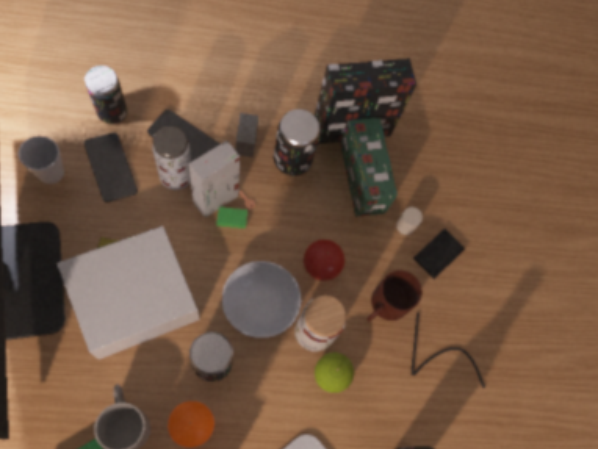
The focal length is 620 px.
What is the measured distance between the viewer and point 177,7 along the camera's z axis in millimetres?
1430

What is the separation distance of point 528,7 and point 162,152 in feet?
3.29

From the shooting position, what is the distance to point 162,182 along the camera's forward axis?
49.73 inches

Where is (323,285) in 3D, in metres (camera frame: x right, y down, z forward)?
(0.049, 0.123, 1.233)

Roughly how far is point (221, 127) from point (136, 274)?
1.266ft

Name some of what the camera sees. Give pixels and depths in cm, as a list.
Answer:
- mug (396, 294): 123.9 cm
- can (212, 355): 105.2 cm
- box (127, 293): 110.4 cm

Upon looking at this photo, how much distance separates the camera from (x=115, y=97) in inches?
48.37

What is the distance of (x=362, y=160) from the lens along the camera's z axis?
48.42 inches

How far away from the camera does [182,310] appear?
43.45 inches

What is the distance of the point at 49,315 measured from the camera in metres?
1.15

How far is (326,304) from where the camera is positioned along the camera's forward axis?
3.499ft

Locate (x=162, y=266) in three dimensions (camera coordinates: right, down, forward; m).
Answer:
(-0.246, 0.077, 1.129)

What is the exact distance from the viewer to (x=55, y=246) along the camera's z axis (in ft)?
3.92
